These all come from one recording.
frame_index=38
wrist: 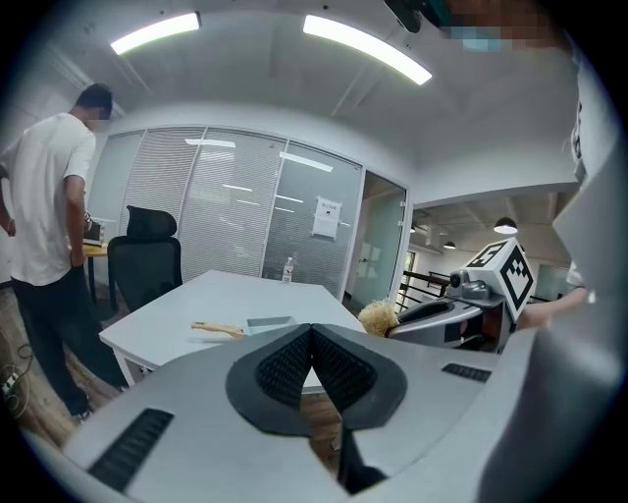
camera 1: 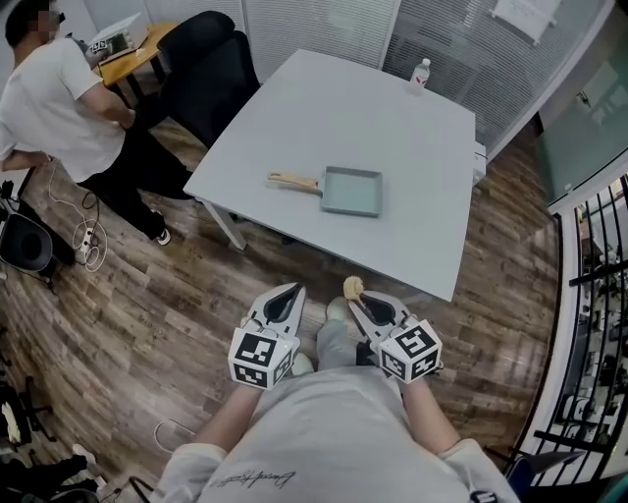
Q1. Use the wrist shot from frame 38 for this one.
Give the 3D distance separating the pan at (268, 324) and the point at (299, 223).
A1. Straight line: 1.29 meters.

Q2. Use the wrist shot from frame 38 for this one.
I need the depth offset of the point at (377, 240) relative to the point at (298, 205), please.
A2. About 0.77 meters further away.

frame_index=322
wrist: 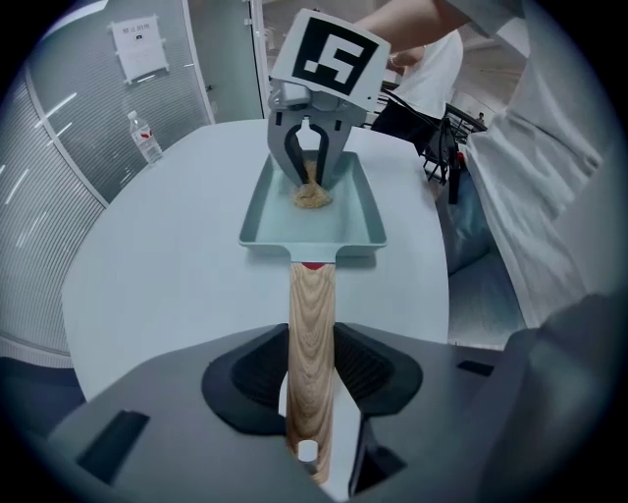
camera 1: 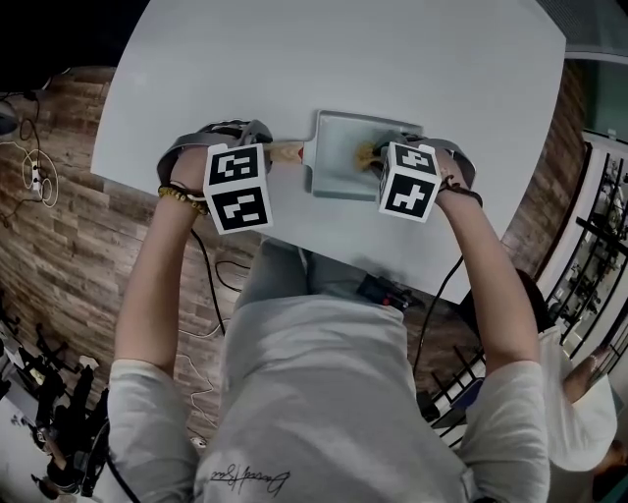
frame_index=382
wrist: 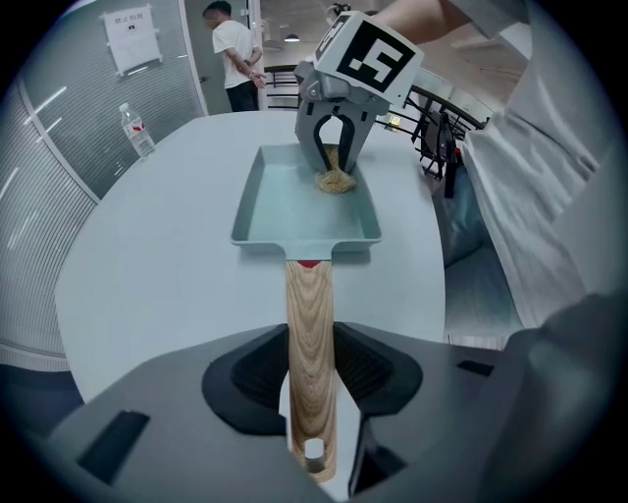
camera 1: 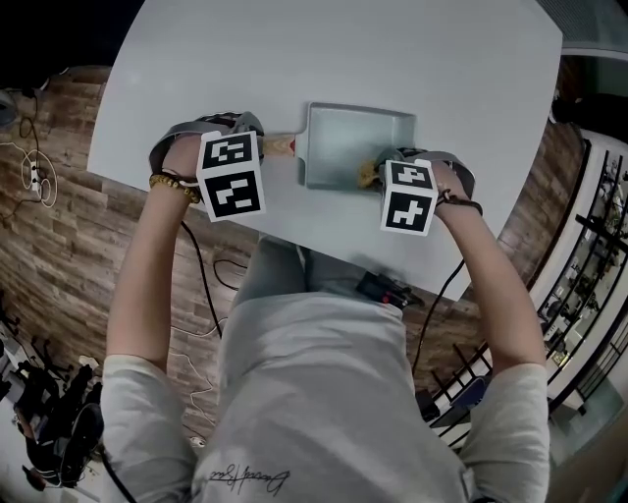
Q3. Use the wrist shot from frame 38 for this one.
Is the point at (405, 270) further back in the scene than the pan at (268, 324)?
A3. yes

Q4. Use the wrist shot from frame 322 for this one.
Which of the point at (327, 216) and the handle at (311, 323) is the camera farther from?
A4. Probably the point at (327, 216).

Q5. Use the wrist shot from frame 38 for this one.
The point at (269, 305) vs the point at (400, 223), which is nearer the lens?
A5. It looks like the point at (269, 305) is nearer.

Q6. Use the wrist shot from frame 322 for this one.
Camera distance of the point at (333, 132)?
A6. Around 0.14 meters.

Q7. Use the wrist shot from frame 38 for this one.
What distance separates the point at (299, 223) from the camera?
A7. About 1.67 meters from the camera.

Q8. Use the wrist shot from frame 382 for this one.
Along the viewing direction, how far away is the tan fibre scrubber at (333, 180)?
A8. That's 0.21 meters.

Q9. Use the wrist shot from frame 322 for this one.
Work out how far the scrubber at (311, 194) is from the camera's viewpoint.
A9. Somewhere near 0.20 meters.

